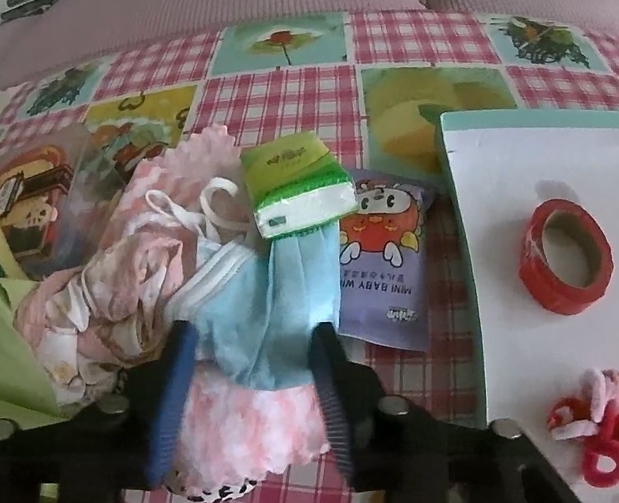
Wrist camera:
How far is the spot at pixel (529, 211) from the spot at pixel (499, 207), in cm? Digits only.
1.9
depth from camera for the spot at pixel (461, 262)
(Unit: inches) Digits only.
7.3
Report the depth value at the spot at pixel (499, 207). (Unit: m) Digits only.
0.191
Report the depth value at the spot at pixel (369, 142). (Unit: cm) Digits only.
23.0
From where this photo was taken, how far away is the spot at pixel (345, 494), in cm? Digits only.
13.9
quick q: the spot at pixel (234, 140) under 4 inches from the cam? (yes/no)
No.
